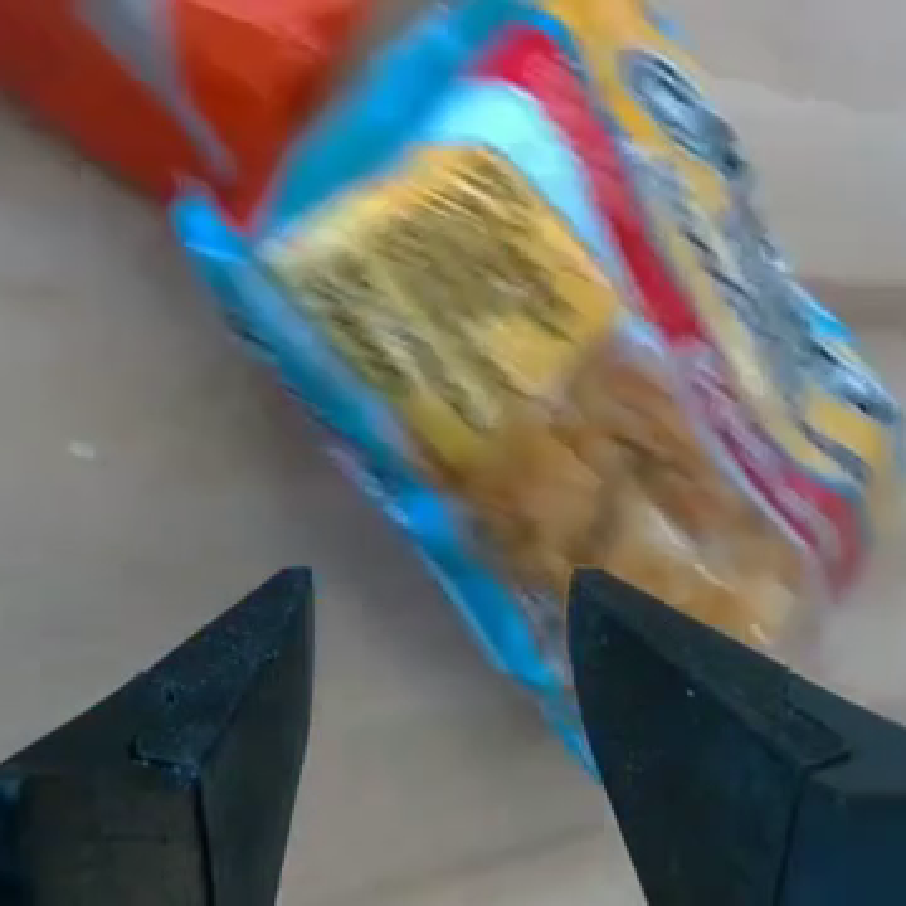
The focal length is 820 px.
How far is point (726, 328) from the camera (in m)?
0.125
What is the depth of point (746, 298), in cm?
13.1
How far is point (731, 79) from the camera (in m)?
0.185
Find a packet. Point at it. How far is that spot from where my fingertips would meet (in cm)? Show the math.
Where the fingertips would meet: at (444, 603), depth ≈ 11.0 cm
Packet: at (567, 378), depth ≈ 10.7 cm
Forward = object depth - fingertip depth = 10.7 - 11.0 = -0.3 cm
Right of the fingertips ≈ 1.6 cm
Down from the fingertips ≈ -3.0 cm
Straight-line distance = sqrt(forward^2 + right^2 + down^2) = sqrt((-0.3)^2 + 1.6^2 + (-3.0)^2) = 3.4 cm
